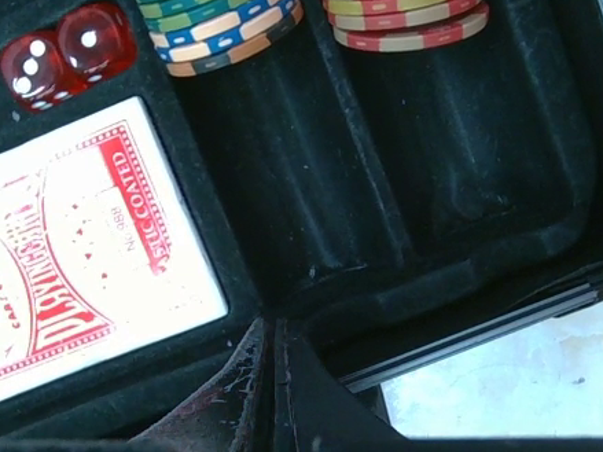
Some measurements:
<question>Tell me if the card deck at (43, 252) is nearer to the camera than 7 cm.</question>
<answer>No.</answer>
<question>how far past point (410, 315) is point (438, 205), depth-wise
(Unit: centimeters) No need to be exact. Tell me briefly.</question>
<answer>By about 3 cm.</answer>
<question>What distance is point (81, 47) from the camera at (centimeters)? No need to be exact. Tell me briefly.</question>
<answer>16 cm or so.</answer>
